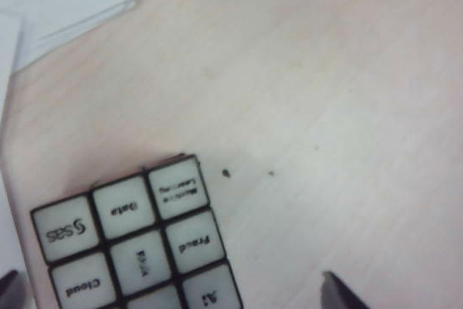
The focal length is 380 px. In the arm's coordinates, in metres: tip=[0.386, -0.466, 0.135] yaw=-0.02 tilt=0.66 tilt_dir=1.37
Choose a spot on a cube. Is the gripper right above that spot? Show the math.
Cube: at (166, 290)
Spot straight below the gripper: (165, 248)
Offset right in the picture ≈ 0.001 m
Offset up in the picture ≈ -0.014 m
Picture right, in the arm's axes = (cos(yaw), sin(yaw)) = (cos(-0.02), sin(-0.02)) = (1.000, -0.020)
Picture up, in the arm's axes = (-sin(yaw), cos(yaw)) = (0.020, 1.000)
Move = offset right × picture right + offset up × picture up = 0.001 × (1.000, -0.020) + (-0.014) × (0.020, 1.000) = (0.001, -0.014) m
Target = tip + move = (0.386, -0.466) + (0.001, -0.014) = (0.387, -0.480) m
Length of the move = √(0.001² + (-0.014)²) = 0.014 m
Lined up (within 0.02 m)? 0.014 < 0.02, so yes
